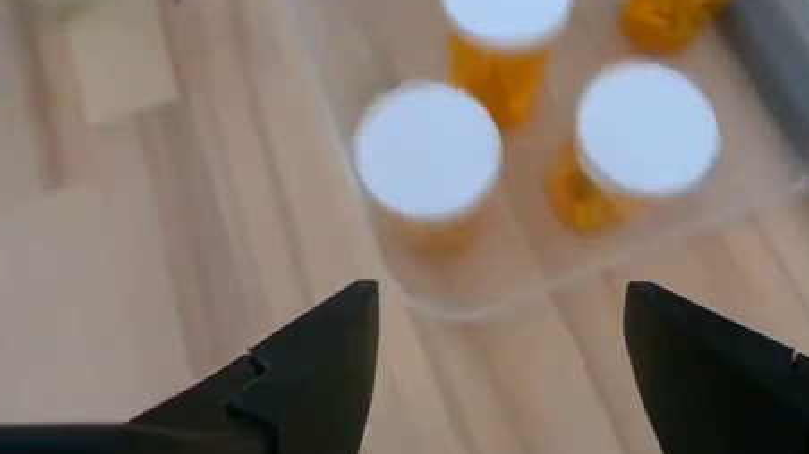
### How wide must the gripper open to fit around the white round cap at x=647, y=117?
1.8 in

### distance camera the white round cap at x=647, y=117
7.2 in

